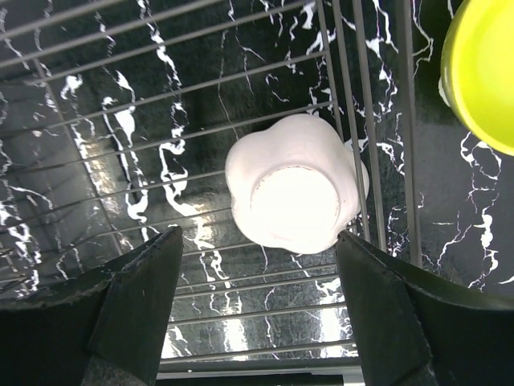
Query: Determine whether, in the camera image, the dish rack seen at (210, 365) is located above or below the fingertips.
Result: below
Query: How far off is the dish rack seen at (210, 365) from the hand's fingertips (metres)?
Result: 0.251
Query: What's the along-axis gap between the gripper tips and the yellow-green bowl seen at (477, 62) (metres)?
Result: 0.094
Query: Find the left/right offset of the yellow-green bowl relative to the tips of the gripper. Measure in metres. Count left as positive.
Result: -0.128
